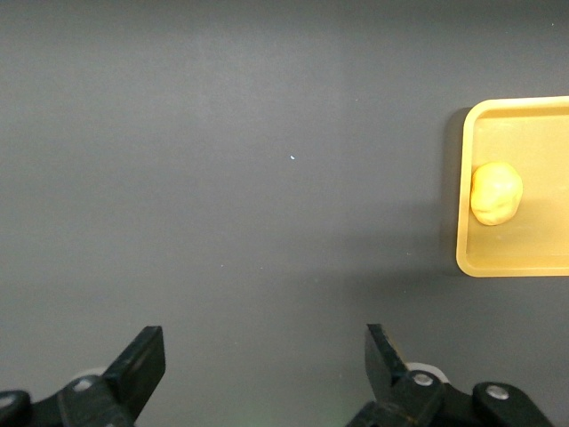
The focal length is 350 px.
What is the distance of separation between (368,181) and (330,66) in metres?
0.181

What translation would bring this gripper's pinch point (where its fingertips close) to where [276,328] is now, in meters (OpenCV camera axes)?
(-0.008, 0.130, 0.432)

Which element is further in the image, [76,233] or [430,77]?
[76,233]

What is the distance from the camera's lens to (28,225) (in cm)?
58.6

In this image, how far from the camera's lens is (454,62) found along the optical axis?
1.633ft

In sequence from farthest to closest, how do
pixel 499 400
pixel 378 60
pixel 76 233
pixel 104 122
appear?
pixel 76 233, pixel 104 122, pixel 378 60, pixel 499 400

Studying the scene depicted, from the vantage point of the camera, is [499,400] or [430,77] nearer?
[499,400]

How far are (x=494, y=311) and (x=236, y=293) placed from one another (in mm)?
432

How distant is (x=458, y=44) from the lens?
0.493m

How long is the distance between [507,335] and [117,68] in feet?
2.508

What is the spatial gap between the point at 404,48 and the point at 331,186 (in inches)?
8.90

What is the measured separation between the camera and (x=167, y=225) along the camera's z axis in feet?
1.874

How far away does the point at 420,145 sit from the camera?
0.523 m

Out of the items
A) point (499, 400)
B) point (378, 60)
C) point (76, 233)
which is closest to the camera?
point (499, 400)

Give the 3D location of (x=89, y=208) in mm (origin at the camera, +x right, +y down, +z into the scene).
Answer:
(-332, -15, 574)

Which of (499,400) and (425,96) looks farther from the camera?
(425,96)

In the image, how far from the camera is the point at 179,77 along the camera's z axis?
525mm

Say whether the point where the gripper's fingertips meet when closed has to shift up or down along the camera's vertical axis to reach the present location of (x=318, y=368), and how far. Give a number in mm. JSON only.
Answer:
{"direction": "down", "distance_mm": 205}

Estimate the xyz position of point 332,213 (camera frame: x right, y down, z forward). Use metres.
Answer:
(0.071, -0.005, 0.552)

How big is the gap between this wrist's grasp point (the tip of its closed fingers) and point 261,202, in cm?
40.1

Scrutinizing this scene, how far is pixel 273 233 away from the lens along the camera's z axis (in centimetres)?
56.4

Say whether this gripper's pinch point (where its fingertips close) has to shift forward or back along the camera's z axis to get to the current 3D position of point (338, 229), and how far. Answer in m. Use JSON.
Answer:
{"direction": "forward", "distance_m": 0.392}

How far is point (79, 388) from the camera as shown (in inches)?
4.04

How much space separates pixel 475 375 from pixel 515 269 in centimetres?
20.7

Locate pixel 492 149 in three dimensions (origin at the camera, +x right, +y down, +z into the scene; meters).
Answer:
(0.308, -0.101, 0.514)

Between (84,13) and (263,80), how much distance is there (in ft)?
0.943

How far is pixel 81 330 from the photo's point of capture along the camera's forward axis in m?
0.620
